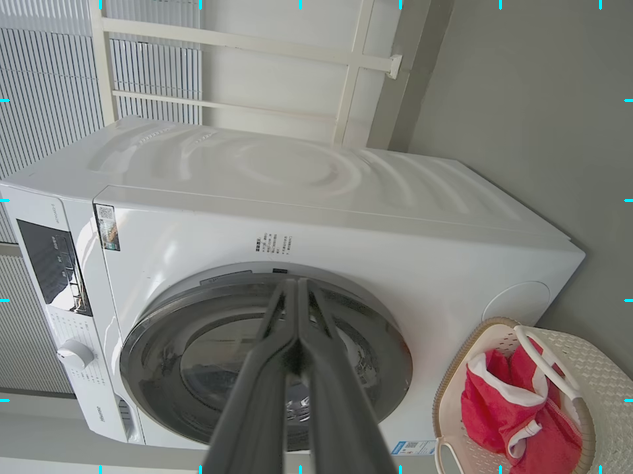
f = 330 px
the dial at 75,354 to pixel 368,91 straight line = 51.8 in
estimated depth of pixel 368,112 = 55.2 in
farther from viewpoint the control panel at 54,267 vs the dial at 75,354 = the dial
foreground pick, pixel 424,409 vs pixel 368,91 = pixel 424,409
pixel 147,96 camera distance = 49.1 in
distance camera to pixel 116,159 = 20.5 in
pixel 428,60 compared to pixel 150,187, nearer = pixel 150,187
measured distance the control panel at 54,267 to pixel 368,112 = 49.7 in
